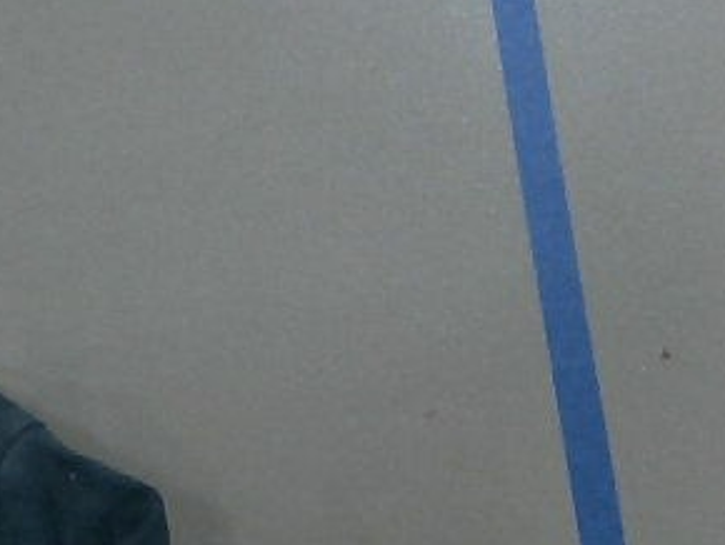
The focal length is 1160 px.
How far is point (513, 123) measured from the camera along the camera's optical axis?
27.1 centimetres

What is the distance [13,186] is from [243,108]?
0.058 m

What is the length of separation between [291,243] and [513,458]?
0.071 m

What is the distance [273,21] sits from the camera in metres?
0.277

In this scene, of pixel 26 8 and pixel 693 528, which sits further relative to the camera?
pixel 26 8

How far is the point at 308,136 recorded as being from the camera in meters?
0.273

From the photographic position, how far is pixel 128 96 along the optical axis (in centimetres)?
27.7

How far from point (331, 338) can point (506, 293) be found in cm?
4.2

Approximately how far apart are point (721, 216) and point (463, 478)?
0.275 ft

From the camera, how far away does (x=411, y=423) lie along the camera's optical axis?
0.265 m

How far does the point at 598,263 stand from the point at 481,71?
53 millimetres

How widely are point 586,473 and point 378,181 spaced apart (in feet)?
0.269

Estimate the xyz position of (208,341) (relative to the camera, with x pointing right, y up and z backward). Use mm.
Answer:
(-36, -16, -270)

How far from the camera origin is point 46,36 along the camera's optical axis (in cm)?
28.0

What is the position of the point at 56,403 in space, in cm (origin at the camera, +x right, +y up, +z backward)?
(-7.2, -3.1, -27.1)

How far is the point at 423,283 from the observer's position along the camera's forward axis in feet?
0.879

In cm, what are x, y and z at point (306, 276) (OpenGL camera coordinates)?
(-1.3, -0.1, -27.0)

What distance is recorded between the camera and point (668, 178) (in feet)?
0.876

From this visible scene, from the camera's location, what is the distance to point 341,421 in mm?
266
